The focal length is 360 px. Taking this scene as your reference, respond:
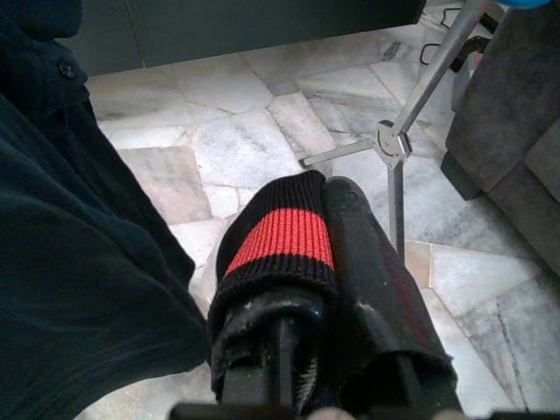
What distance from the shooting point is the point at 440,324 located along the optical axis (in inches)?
30.28

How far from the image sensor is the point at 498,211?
3.066ft

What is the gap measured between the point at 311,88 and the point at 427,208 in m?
0.54

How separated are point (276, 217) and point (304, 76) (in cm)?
121.0

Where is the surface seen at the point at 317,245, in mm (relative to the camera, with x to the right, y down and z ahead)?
(7, 7, 62)

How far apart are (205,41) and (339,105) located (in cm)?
47.9

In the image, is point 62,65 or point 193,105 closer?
point 62,65

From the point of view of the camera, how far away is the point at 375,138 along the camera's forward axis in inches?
25.01

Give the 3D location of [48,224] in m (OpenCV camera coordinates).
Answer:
(-0.081, 0.007, 0.124)

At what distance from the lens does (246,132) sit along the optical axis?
3.368 ft

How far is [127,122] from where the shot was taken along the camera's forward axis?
1.02 meters

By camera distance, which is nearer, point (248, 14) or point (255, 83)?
point (248, 14)

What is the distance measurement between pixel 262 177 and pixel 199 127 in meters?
0.25

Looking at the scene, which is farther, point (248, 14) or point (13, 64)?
point (248, 14)

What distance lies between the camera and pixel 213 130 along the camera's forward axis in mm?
1022

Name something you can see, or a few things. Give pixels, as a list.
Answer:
- red band (284,236)

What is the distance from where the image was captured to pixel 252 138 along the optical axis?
3.333 ft

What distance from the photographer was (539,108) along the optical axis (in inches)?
25.96
